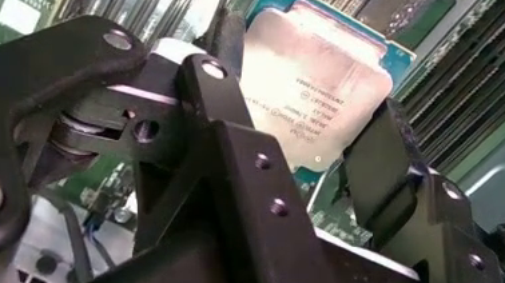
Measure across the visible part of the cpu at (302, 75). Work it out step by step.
Real span ≈ 4.4 cm
Edges: (245, 32), (365, 122)
Apparent span = √((365 - 245)² + (122 - 32)²) = 150 px
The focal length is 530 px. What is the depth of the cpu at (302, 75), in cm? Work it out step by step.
Distance from the camera = focal length · real span / apparent span = 530 · 4.4 / 150 = 15.5 cm
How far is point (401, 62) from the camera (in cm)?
15.6
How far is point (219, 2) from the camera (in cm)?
18.9
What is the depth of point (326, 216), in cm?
24.4
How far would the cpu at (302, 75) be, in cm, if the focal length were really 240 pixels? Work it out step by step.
Distance from the camera = focal length · real span / apparent span = 240 · 4.4 / 150 = 7.0 cm
